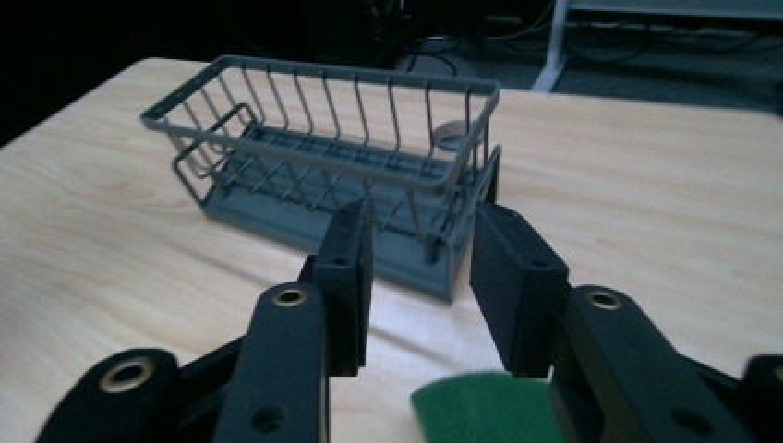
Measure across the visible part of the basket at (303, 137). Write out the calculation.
Actual span ~ 13.3 cm
Opposite edges: (287, 242), (348, 68)
Apparent span = sqrt((348 - 287)**2 + (242 - 68)**2) = 184 px
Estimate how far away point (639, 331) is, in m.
0.063
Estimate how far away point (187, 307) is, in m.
0.288
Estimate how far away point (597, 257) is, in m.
0.261
